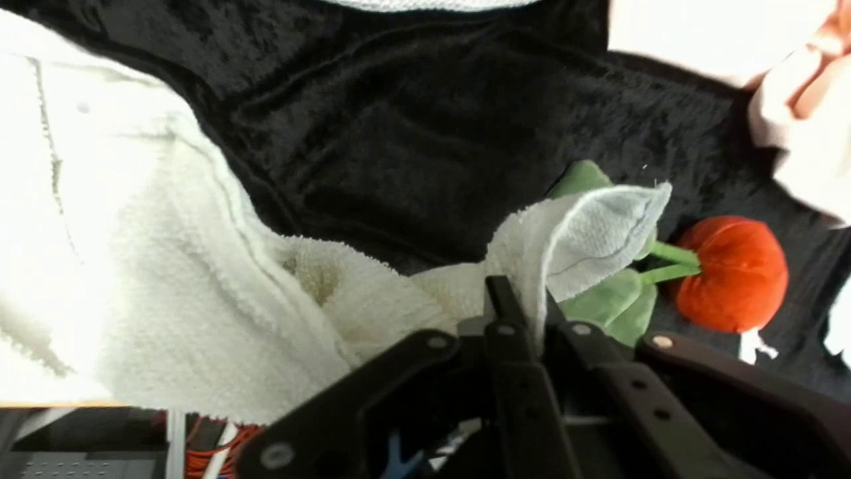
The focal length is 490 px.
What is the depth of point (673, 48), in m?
0.33
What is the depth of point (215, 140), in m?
0.26
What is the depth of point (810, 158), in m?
0.33
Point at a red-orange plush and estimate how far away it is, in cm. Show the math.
Pixel: (728, 298)
Edges: (724, 331), (737, 216)
Size in pixels = sqrt((737 - 724)^2 + (331 - 216)^2) = 116 px
True size ≈ 8.4 cm
Distance = focal length * true size / size in pixels = 490 * 8.4 / 116 = 35.5 cm
